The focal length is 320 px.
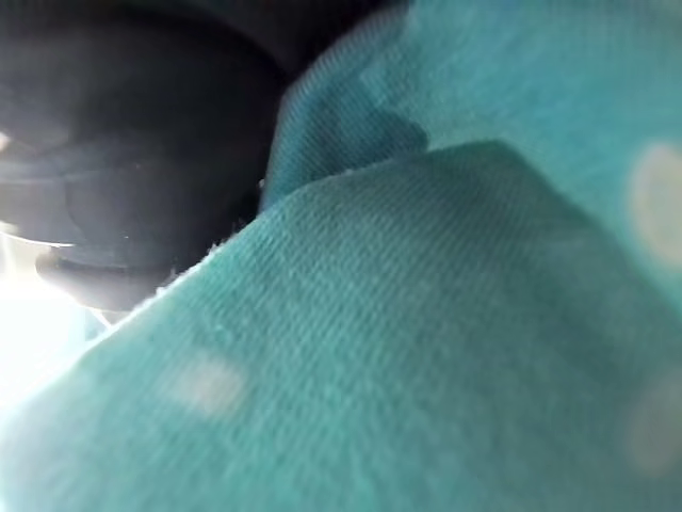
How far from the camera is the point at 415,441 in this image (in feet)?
0.096

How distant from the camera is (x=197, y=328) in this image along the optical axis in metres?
0.036

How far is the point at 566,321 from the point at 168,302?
0.046 metres

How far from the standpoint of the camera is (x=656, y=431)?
29 millimetres

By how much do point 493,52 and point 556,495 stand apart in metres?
0.064

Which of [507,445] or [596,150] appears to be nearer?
[507,445]

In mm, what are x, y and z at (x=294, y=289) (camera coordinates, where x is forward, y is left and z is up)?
(42, 5, -3)

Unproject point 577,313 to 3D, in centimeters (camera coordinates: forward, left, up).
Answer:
(3.8, -2.9, -0.5)

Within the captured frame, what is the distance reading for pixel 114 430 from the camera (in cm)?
3.1

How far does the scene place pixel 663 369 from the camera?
3.3 cm

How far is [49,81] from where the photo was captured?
0.136ft

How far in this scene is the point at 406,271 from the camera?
0.155ft

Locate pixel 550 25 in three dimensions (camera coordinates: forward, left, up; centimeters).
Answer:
(4.0, -2.8, 3.1)

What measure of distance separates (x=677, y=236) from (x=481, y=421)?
6.8cm

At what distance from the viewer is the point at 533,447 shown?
30 millimetres

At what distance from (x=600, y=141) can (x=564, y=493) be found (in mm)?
55

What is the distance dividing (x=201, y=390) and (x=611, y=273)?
0.164ft

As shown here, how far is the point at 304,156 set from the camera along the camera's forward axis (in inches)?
2.38

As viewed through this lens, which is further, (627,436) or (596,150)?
(596,150)

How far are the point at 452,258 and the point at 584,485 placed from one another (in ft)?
0.127
